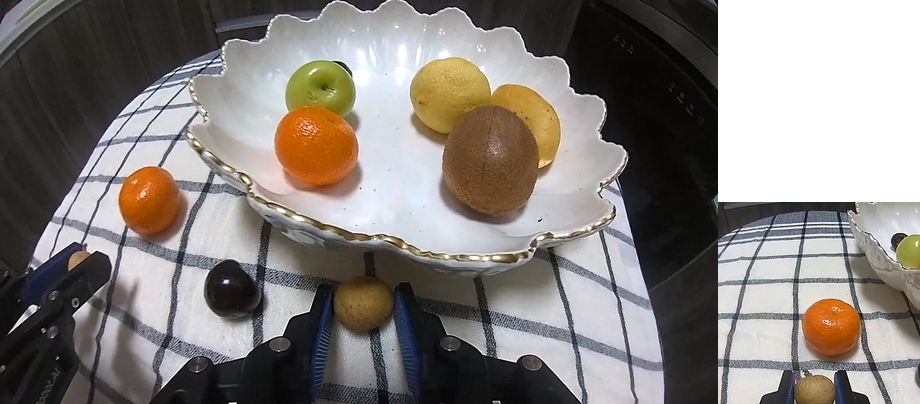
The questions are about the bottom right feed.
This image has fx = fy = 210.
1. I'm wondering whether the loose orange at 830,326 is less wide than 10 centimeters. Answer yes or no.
Yes.
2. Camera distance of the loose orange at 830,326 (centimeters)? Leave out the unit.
15.1
